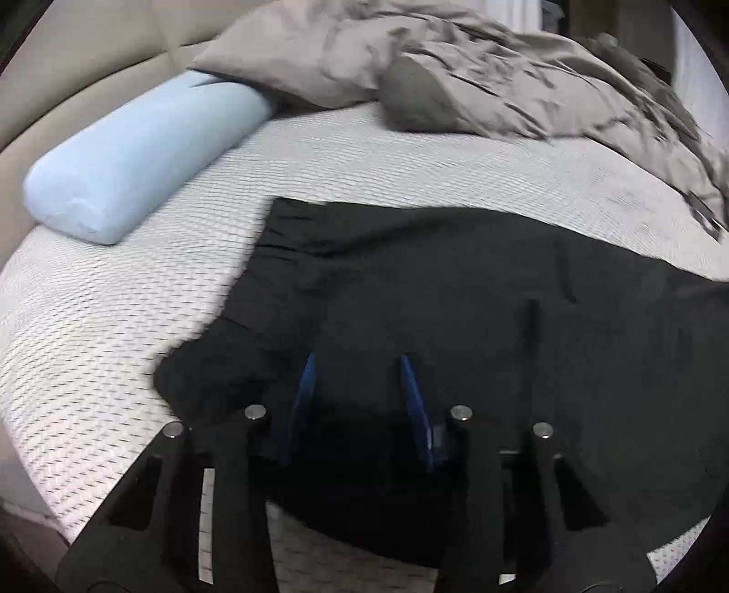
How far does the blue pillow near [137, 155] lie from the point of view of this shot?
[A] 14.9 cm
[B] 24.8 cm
B

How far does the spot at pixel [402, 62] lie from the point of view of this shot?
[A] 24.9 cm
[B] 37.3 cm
B

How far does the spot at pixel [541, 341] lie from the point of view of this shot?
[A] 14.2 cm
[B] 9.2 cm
A

